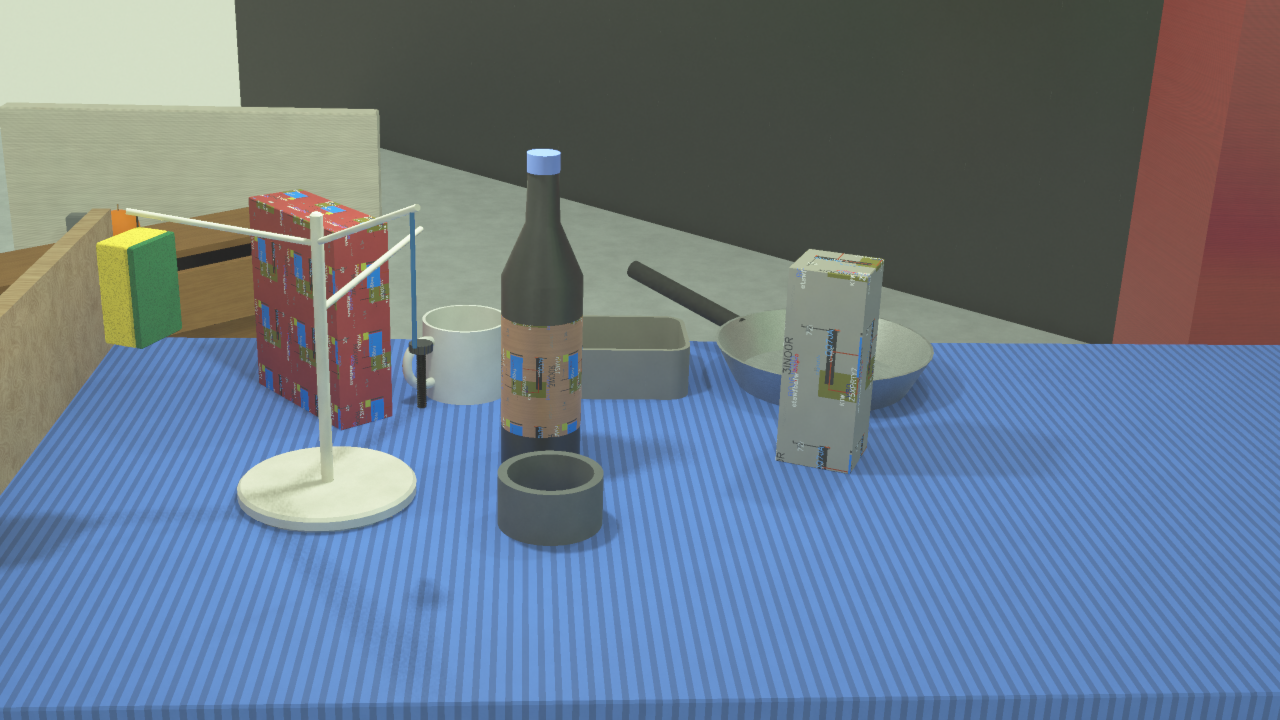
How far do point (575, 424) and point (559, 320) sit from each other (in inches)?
4.36

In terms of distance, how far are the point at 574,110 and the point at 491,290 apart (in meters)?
1.065

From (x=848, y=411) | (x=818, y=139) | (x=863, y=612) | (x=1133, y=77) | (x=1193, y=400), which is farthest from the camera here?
(x=818, y=139)

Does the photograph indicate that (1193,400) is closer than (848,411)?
No

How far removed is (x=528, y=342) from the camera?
4.475ft

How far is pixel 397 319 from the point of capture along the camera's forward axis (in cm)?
383.2

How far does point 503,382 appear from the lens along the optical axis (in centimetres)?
139.9

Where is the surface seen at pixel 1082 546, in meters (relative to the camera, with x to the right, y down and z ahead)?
(0.387, 0.163, 1.312)

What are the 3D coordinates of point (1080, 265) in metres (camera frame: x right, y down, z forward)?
(1.115, -0.239, 3.799)

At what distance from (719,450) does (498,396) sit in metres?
0.257

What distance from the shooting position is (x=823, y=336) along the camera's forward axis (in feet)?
4.602

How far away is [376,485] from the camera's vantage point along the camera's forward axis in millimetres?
1348

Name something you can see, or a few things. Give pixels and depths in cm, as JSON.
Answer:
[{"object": "box", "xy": [346, 318], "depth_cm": 146.3}, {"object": "bottle", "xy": [541, 324], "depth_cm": 135.7}]

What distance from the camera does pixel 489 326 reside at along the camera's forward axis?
1.625 meters

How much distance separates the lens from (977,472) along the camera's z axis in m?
1.452

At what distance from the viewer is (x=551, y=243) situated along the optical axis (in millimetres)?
1349

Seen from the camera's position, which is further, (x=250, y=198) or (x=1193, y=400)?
(x=1193, y=400)

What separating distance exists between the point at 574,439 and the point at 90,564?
44.2 cm
